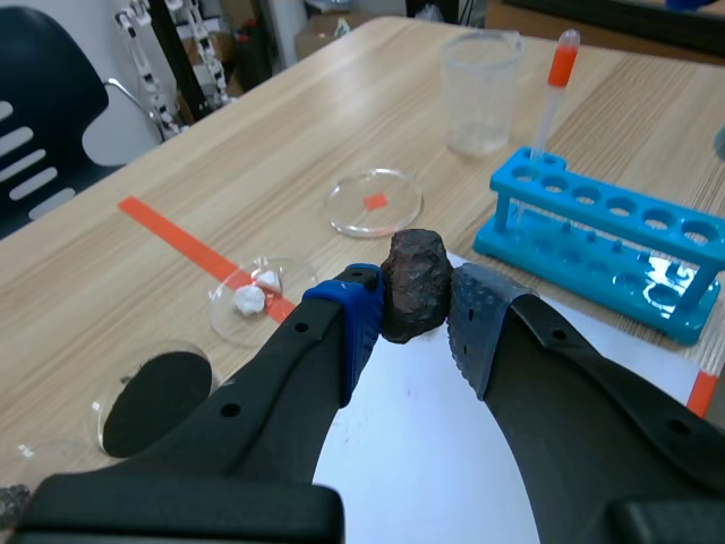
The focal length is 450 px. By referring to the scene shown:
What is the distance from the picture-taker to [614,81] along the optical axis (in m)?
0.505

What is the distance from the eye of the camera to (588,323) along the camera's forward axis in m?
0.299

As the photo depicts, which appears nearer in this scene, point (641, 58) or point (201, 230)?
point (201, 230)

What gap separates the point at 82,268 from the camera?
0.401 m

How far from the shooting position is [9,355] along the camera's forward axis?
34.4 cm

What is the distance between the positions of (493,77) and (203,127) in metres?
0.354

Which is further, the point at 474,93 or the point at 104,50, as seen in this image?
the point at 104,50

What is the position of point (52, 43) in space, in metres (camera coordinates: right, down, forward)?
(-0.627, -0.474, 0.882)

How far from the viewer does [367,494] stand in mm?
245

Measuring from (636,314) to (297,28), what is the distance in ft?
6.926

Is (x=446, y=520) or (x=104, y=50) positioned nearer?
(x=446, y=520)

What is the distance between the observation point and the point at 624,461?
0.243 feet

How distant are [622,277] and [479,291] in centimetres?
23.7

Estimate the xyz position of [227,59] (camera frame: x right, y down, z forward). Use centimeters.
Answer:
(-61.9, -98.2, 196.5)

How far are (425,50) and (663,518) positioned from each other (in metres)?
0.673

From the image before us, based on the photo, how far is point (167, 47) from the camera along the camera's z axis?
157.3cm

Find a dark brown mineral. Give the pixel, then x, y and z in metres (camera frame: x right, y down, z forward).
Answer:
(415, 273), at (0.015, -0.002, 0.136)

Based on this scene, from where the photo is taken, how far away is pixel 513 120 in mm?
475
